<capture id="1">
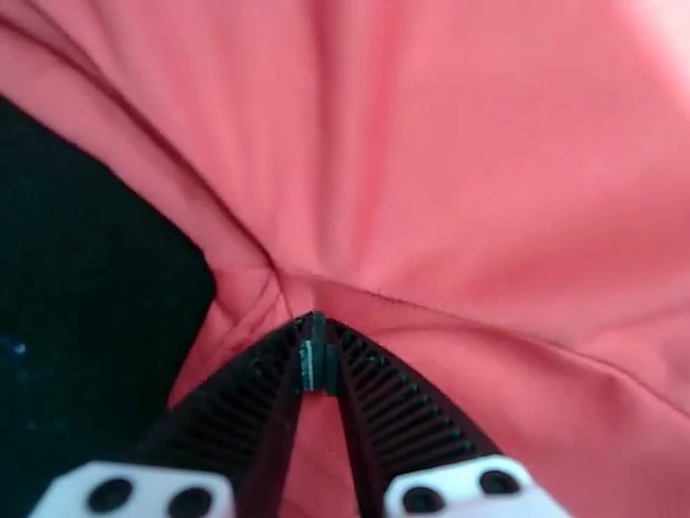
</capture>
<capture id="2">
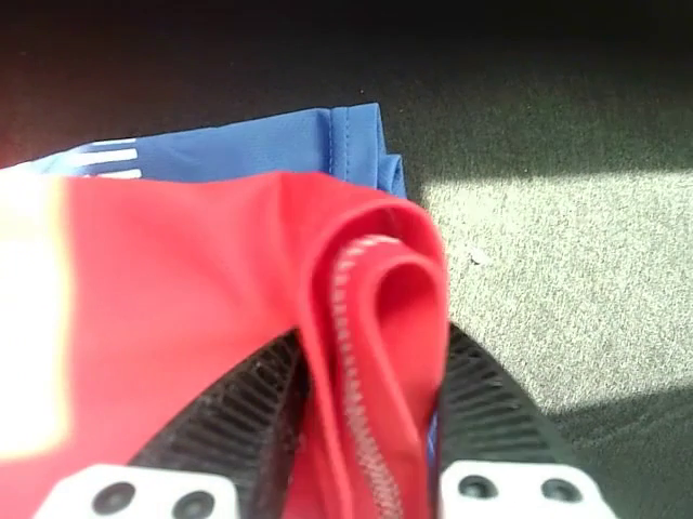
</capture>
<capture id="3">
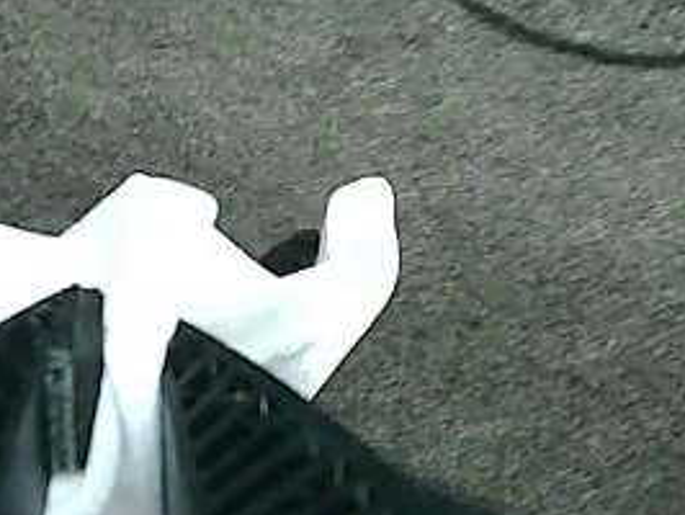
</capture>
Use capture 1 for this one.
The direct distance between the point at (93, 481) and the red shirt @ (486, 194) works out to 4 inches.
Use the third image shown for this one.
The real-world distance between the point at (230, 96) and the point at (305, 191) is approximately 1 inch.
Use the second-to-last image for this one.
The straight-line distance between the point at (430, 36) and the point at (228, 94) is 4 inches.
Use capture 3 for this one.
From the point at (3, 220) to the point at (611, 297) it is 5 inches.
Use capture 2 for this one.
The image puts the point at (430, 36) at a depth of 10 inches.
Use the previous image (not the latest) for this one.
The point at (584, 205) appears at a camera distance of 10 inches.
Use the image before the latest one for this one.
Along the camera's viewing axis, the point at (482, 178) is 10 inches out.
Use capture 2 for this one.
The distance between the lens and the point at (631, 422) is 10 inches.
